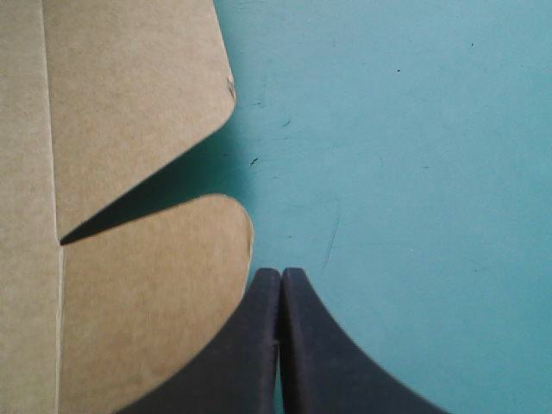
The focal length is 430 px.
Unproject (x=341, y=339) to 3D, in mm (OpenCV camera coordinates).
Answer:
(13, 30, 83)

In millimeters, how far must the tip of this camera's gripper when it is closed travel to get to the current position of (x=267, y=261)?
80

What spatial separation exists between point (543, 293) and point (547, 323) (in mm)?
13

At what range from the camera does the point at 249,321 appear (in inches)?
3.48

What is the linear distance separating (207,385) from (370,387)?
0.025 metres

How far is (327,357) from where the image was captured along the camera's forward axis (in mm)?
76

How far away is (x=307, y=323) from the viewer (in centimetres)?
8.8

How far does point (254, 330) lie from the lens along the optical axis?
0.279 feet

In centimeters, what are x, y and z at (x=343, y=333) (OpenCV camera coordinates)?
(1.4, 2.9, 8.6)

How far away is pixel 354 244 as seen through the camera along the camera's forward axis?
20.5 centimetres

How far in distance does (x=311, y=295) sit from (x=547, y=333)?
0.485ft

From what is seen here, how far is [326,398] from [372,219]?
0.501 feet

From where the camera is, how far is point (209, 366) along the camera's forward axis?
7.2 centimetres

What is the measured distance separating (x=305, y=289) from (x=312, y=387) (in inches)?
1.52

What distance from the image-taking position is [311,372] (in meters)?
0.071

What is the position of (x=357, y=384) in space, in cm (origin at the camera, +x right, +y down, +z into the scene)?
(1.3, 3.1, 6.7)

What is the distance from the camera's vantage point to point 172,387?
0.065m

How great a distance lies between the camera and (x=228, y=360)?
7.4 centimetres

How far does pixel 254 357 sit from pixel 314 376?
0.012 meters

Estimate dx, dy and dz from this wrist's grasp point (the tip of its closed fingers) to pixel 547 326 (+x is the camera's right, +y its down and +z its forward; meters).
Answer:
(0.120, 0.030, 0.069)
